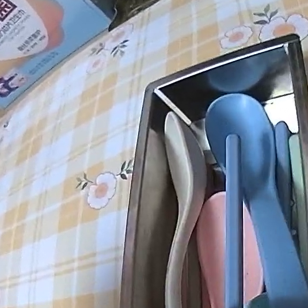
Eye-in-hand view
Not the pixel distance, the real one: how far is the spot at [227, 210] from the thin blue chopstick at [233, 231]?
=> Straight line: 1.0 centimeters.
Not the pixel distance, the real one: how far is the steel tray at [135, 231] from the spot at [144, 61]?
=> Straight line: 19.4 centimeters.
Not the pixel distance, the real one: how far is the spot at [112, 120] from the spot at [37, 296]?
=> Straight line: 15.7 centimeters.
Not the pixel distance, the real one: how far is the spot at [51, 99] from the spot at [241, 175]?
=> Straight line: 31.3 centimeters.
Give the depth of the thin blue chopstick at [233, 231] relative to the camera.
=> Roughly 13.4 centimeters.
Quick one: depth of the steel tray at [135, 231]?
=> Maybe 17.1 centimeters.
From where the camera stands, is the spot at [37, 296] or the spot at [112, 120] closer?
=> Going with the spot at [37, 296].
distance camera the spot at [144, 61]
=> Roughly 32.2 centimeters from the viewpoint.
